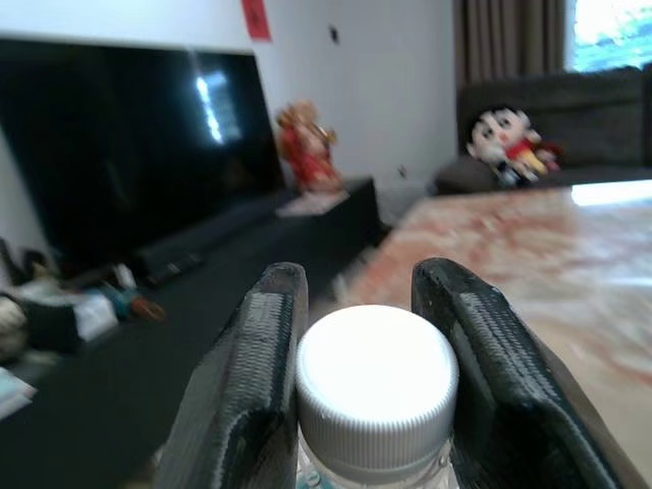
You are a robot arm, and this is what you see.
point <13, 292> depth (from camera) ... 41 in
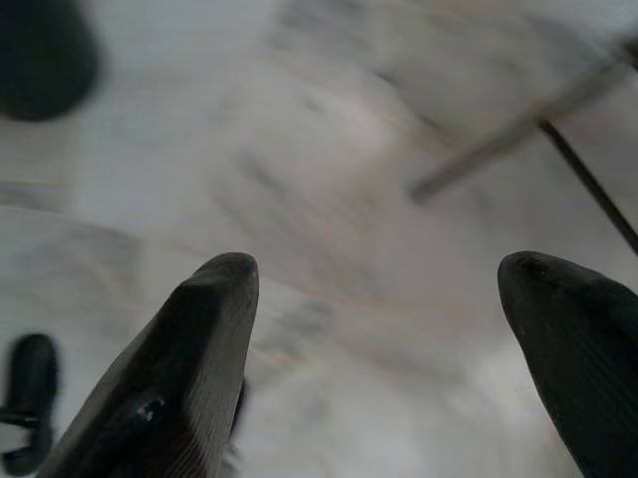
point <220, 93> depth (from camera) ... 31 in
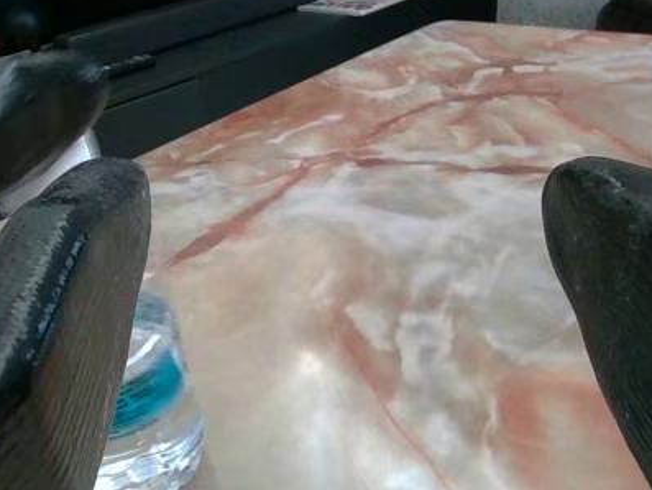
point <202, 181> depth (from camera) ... 19 in
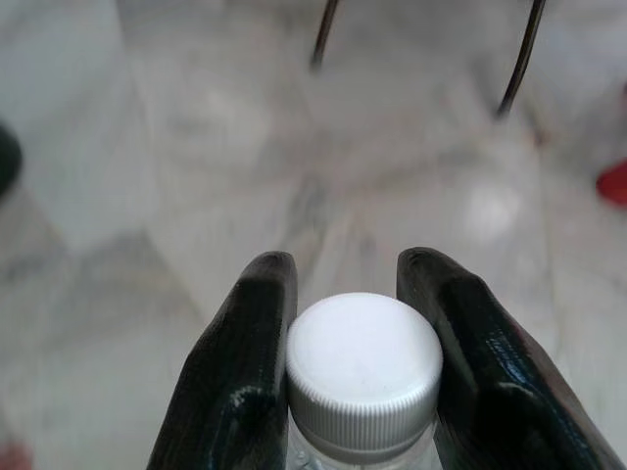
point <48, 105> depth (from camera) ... 33 in
